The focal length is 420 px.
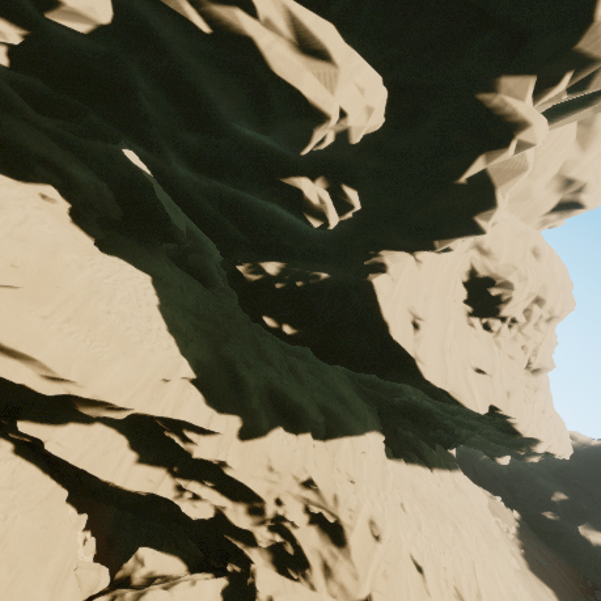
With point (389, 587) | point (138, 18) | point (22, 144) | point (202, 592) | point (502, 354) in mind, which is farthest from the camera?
point (502, 354)

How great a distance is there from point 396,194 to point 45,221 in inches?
497

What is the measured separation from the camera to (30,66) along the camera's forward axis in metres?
10.8

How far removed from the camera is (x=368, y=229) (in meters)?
19.1

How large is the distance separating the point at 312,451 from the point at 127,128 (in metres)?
14.5

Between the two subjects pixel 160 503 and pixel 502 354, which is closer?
pixel 160 503

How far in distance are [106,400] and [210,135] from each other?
29.8 ft

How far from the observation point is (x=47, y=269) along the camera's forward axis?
11694 mm

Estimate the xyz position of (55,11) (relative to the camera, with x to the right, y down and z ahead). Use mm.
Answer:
(-5922, -7012, 9387)

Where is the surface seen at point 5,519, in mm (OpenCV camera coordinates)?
(-7241, 5300, 10746)

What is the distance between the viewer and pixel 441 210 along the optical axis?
16953mm

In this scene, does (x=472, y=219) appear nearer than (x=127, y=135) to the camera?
No

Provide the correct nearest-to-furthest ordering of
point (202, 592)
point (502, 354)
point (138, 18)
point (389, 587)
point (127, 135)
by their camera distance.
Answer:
point (138, 18) < point (202, 592) < point (127, 135) < point (389, 587) < point (502, 354)

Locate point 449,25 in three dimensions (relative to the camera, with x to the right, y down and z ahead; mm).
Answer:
(4579, -8452, 12144)

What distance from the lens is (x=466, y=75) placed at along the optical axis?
1314cm

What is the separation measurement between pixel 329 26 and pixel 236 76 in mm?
2961

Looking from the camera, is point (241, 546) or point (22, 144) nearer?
point (22, 144)

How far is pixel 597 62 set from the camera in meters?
12.9

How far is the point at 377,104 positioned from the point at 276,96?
3.02 metres

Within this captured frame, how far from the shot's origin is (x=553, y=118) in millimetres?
18435

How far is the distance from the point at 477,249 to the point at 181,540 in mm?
19553

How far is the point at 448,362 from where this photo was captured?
16367 millimetres

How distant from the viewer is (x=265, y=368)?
18875 millimetres
